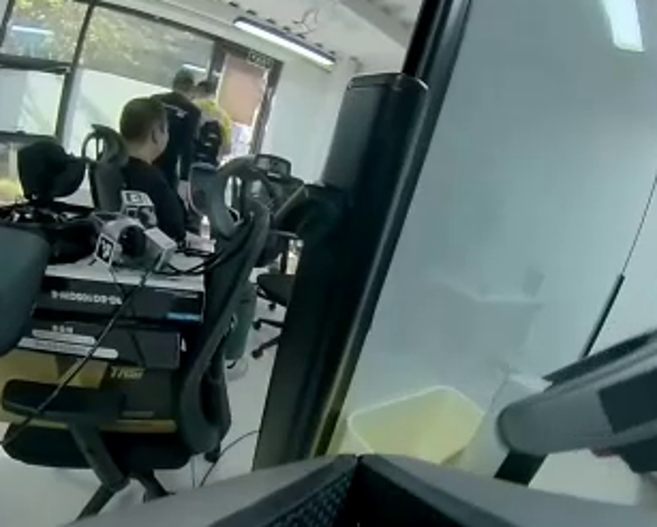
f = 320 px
1. Identify the one closer to the camera: the surface at column 429, row 200 or the surface at column 204, row 48.
The surface at column 429, row 200.
2. Where in the image can you see any box?
column 414, row 425
